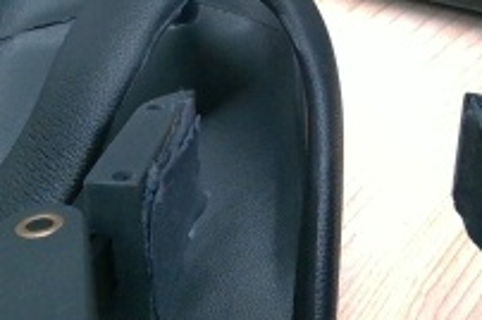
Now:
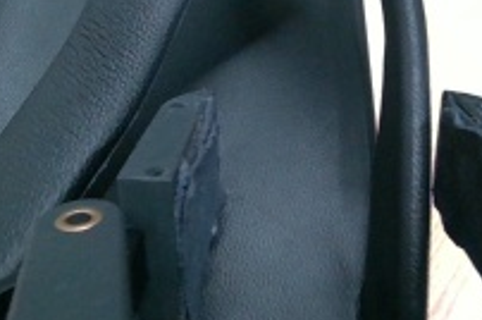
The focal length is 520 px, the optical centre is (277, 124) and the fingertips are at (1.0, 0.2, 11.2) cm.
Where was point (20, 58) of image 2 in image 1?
out of view
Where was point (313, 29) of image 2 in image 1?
[258, 105]
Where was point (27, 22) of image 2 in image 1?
out of view
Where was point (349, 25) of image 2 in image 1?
[291, 99]
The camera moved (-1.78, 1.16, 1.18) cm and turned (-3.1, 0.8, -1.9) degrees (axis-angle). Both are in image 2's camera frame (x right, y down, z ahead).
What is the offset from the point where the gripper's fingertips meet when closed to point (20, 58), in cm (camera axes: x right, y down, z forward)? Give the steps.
In image 1: out of view, so can't triangulate
Depth by eye: about 12.9 cm
Right of the camera = (x - centre x) * depth / focal length = (20 - 277) * 12.9 / 520 = -6.4 cm
Down from the camera = (y - centre y) * depth / focal length = (58 - 124) * 12.9 / 520 = -1.6 cm
From the fingertips = (right, down, depth) - fingertips = (-6.4, -1.6, 12.9) - (1.0, 0.2, 11.2) = (-7.4, -1.8, 1.7) cm
If I closed now, would that point be between the fingertips? no
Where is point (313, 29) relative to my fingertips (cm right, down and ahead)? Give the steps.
In image 1: (258, 105)
Lens distortion: small
With the camera's turn undone = (258, 105) rotated by (3.1, -0.8, 1.9) degrees = (252, 76)
Shift in x = 252 - 313 = -61 px
Pixels from centre = 252 - 277 = -25 px
Depth = (focal length * move right - pixels from centre * move ahead) / shift = (520 * (-1.78) - (-25) * 1.18) / (-61) = (-925.6 - (-29.5)) / (-61) = -896.1 / (-61) = 14.7 cm
Right of the camera = (x - centre x) * depth / focal length = (313 - 277) * 14.7 / 520 = 1.0 cm
Down from the camera = (y - centre y) * depth / focal length = (29 - 124) * 14.7 / 520 = -2.7 cm
From the fingertips = (right, down, depth) - fingertips = (1.0, -2.7, 14.7) - (1.0, 0.2, 11.2) = (0.0, -2.9, 3.5) cm
If I closed now, would that point be between the fingertips? no
